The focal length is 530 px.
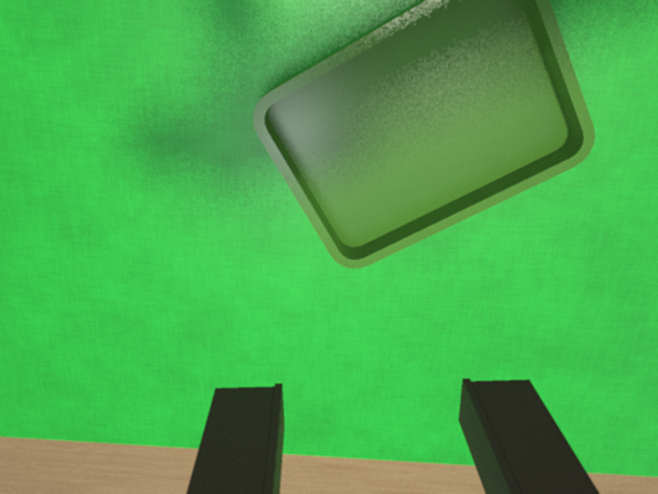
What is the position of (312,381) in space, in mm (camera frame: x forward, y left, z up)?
(475, 15, -120)

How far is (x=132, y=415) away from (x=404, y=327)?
266mm

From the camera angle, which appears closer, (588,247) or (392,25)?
(392,25)

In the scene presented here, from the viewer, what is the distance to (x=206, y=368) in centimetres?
47.1

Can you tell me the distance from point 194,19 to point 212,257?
0.573ft

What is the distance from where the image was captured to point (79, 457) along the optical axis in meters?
1.367

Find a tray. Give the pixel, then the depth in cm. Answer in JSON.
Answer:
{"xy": [426, 123], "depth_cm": 37.6}

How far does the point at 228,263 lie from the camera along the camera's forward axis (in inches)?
16.85

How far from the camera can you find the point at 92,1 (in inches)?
13.80

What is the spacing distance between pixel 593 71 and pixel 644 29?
3.9cm

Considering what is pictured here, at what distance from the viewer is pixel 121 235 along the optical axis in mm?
420

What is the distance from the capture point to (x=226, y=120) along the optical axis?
0.381m

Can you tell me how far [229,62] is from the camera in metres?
0.365

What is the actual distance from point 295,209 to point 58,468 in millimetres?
1333

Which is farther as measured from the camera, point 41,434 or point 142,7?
point 41,434

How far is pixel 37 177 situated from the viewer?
0.401 metres

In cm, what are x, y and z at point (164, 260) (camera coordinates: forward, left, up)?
(42.8, 13.2, -1.1)

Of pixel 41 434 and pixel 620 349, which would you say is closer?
pixel 620 349
